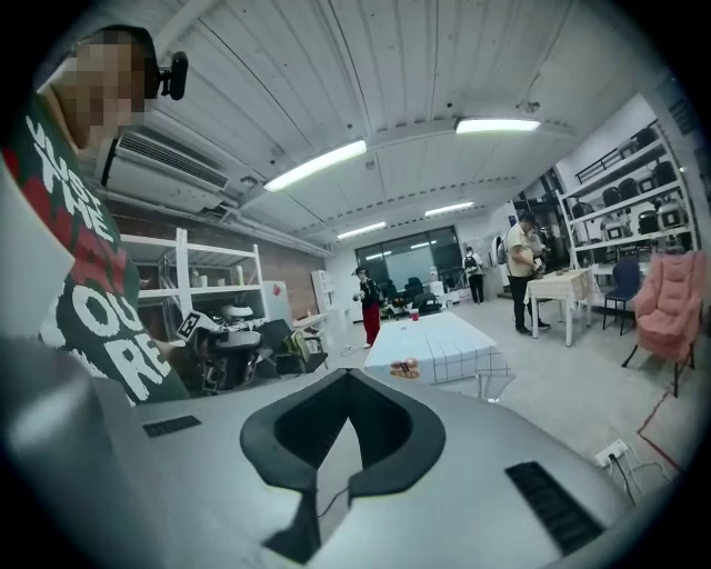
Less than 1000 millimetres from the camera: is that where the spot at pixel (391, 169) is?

Nope

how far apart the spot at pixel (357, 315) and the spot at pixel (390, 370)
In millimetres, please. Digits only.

4920

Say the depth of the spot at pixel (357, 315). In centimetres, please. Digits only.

555.8

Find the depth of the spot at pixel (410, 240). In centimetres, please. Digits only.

505.6

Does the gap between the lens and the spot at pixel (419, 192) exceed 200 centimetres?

Yep

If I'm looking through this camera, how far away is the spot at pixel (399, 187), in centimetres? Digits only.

298.3

